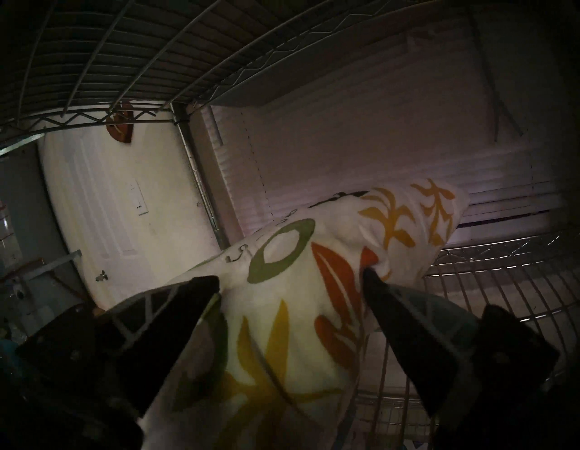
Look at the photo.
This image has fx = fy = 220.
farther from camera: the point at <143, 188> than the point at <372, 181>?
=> yes
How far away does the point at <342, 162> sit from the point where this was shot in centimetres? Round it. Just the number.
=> 47
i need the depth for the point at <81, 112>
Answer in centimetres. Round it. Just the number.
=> 26
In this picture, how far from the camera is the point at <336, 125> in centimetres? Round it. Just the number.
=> 45
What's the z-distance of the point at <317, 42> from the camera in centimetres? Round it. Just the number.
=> 29
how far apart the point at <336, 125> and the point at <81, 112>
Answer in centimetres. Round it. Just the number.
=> 45
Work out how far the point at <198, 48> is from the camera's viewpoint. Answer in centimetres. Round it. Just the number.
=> 25
